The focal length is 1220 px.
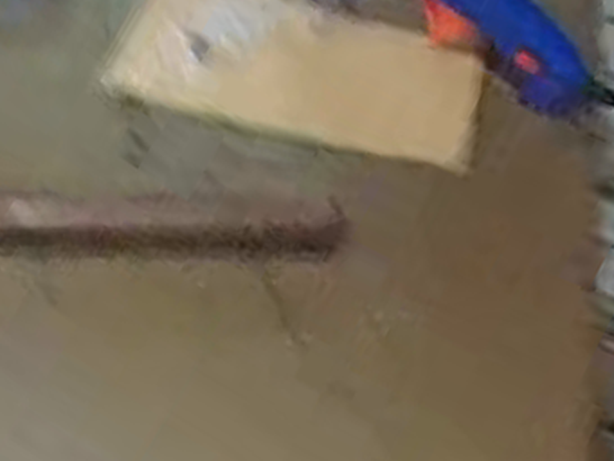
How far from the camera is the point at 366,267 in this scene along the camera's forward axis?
479mm

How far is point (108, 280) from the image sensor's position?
457 mm

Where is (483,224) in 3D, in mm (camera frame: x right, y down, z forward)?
(67, -3, 488)

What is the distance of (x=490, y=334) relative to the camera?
1.568ft

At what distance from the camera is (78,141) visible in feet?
1.667

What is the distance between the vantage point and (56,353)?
1.441 feet

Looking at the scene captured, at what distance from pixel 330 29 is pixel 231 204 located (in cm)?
12.8

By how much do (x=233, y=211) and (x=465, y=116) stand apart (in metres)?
0.133

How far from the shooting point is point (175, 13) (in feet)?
1.843

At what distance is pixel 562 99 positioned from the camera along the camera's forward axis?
0.536 m

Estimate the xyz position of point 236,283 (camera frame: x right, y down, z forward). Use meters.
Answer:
(-0.027, 0.020, 0.469)

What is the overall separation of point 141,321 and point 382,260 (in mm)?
96

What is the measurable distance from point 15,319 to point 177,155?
109 millimetres

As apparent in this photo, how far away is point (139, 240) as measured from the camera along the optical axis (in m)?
0.464

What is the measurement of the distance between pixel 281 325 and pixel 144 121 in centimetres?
11.4

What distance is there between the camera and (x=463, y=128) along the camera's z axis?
55.3cm

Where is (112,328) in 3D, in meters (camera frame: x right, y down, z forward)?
(-0.073, 0.037, 0.451)
